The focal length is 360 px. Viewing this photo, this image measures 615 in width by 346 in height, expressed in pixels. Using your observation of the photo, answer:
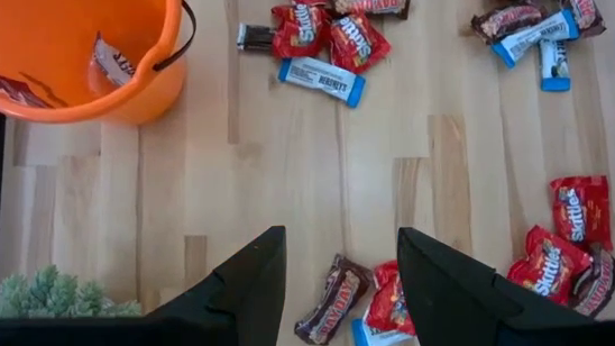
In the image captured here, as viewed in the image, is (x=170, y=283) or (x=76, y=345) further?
(x=170, y=283)

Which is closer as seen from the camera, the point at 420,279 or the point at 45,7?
the point at 420,279

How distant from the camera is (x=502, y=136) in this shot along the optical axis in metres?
0.409

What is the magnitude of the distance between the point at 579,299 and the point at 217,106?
42.8cm

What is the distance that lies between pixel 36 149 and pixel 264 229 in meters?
0.251

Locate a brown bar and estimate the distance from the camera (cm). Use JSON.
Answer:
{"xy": [333, 299], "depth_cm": 35.4}

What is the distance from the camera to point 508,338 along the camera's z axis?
0.183 feet

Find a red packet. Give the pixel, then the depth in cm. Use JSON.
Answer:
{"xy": [391, 299], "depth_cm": 35.3}

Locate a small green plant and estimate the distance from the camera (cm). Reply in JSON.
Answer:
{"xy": [44, 294], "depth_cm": 28.3}

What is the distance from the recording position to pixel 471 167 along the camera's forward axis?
40.2 cm

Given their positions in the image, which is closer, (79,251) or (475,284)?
(475,284)

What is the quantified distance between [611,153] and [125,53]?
552mm

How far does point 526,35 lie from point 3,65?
1.649 feet

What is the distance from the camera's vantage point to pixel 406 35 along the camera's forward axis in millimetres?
417

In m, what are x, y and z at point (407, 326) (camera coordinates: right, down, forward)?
(0.100, 0.152, 0.357)

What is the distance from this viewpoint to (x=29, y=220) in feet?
1.208

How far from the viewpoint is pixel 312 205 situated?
0.387 m

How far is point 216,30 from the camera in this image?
0.404m

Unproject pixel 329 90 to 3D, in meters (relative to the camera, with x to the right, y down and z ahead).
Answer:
(0.023, -0.088, 0.390)

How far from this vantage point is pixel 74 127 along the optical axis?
0.382 m
